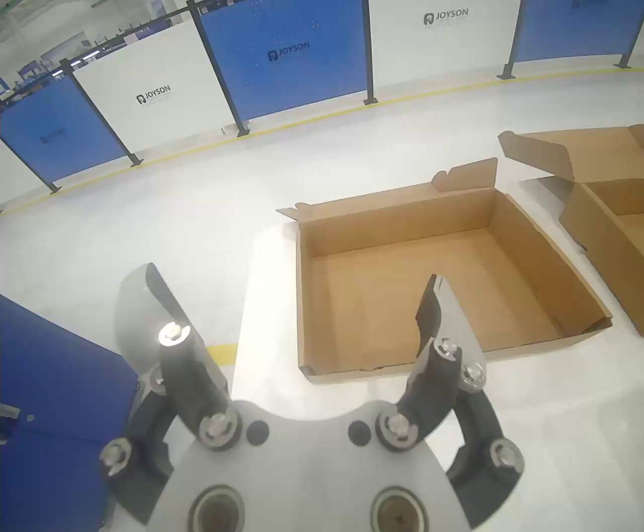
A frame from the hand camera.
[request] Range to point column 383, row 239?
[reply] 401 millimeters
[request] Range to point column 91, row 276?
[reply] 1683 millimeters
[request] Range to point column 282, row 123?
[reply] 2733 millimeters
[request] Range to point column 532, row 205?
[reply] 400 millimeters
